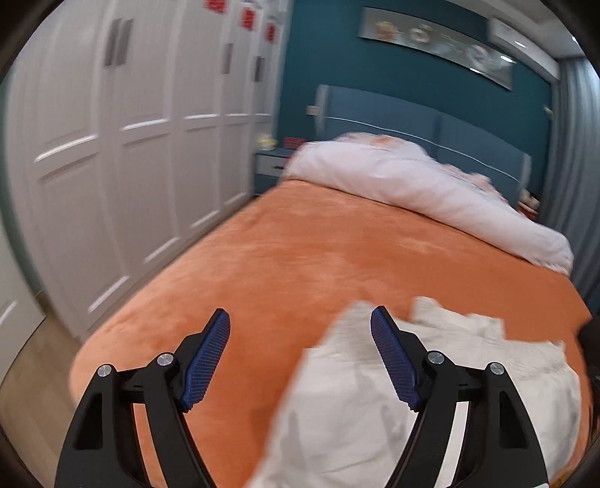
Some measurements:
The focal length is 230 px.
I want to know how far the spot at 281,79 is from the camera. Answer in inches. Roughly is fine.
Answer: Maybe 67 in.
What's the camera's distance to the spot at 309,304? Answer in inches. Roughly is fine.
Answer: That's 16 in.
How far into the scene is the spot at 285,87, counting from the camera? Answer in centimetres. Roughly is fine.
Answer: Estimated at 174 cm.
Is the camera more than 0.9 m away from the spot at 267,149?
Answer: Yes.
